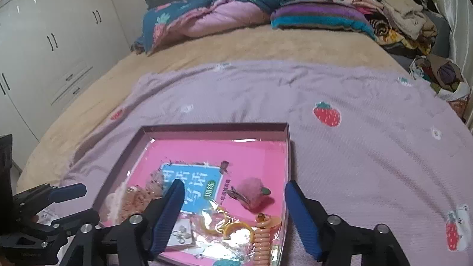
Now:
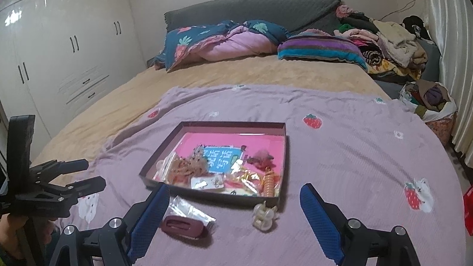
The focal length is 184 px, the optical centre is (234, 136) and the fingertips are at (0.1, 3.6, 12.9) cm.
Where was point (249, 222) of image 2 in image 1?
out of view
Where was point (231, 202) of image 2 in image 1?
out of view
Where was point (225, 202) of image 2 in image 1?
out of view
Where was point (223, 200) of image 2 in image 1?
out of view
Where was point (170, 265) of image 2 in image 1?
out of view
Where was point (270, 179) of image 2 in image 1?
[265, 236]
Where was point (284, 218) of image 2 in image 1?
out of view
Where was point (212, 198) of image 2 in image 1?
[175, 264]
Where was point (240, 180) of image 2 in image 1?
[217, 232]
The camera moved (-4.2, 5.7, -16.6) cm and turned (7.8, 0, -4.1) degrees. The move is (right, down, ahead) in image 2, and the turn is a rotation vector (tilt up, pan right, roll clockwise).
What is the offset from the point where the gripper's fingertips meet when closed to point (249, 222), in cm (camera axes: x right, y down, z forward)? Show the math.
Match in image 1: out of view, so can't triangulate
Depth by eye ≈ 28.4 cm
Right of the camera ≈ 2.5 cm
Down from the camera ≈ 14.5 cm
From the fingertips = (right, down, depth) - fingertips = (2.5, 14.5, 28.4) - (0.1, 3.6, 12.9) = (2.4, 10.9, 15.5) cm
Would the fingertips close on that exact spot? no
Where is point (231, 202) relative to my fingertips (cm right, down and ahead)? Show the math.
Match in image 1: out of view, so can't triangulate
Depth by eye ≈ 31.3 cm
Right of the camera ≈ -0.5 cm
Down from the camera ≈ 11.7 cm
From the fingertips = (right, down, depth) - fingertips = (-0.5, 11.7, 31.3) - (0.1, 3.6, 12.9) = (-0.6, 8.1, 18.4) cm
Would the fingertips close on that exact spot? no
